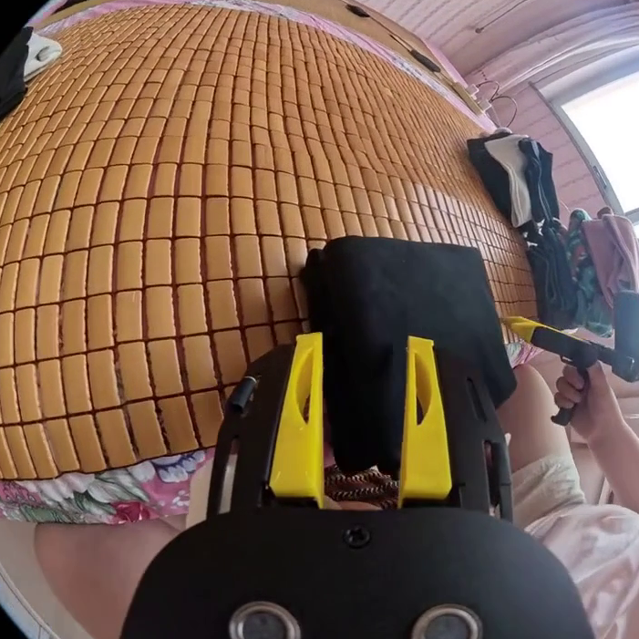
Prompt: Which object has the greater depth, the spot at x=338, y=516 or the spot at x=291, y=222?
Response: The spot at x=291, y=222.

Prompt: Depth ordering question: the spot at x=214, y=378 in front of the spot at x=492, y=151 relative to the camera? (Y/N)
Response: Y.

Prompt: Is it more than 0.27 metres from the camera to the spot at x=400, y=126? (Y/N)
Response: Y.

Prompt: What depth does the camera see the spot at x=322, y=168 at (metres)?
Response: About 0.31 metres.

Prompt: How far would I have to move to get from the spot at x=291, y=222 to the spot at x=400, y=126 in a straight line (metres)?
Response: About 0.40 metres.

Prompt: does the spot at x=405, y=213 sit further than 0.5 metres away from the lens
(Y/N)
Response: N.

